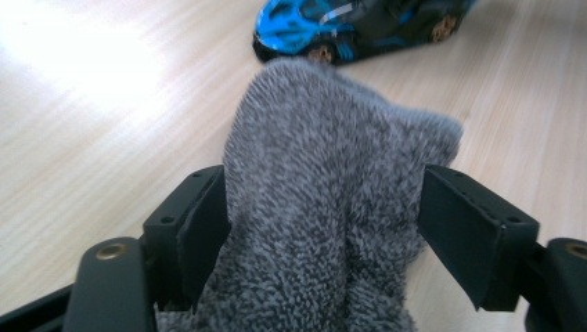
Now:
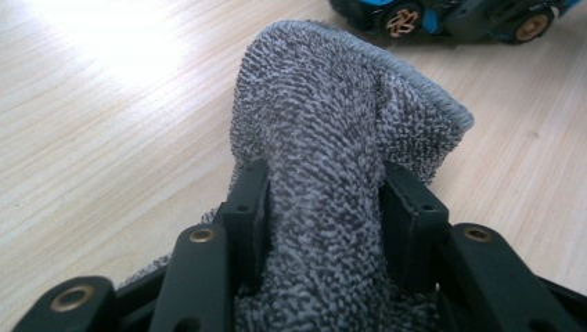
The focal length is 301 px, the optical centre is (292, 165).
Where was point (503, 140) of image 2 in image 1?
hidden
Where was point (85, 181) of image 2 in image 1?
[60, 216]
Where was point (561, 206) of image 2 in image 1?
[490, 177]
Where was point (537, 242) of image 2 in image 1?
hidden
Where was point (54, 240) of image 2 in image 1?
[37, 272]
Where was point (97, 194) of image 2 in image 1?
[73, 225]
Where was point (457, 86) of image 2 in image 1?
[395, 80]
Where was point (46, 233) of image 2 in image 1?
[29, 267]
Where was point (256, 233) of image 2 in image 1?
moved
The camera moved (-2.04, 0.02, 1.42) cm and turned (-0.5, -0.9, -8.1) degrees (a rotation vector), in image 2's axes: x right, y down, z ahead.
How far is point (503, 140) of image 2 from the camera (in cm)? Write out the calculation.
Match in image 1: hidden, so can't triangulate
Depth by eye ≈ 15.0 cm
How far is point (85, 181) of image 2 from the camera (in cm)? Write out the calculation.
Match in image 1: (60, 216)
Lens distortion: small
Without the rotation = (60, 216) rotated by (0.5, 0.9, 8.1) degrees = (63, 180)
Shift in x = 63 − 85 = -22 px
Pixels from centre = 63 − 292 = -229 px
Depth = (focal length × move right − pixels from centre × move ahead) / shift = (301 × (-2.04) − (-229) × 1.42) / (-22) = (-614.04 − (-325.18)) / (-22) = -288.86 / (-22) = 13.1 cm
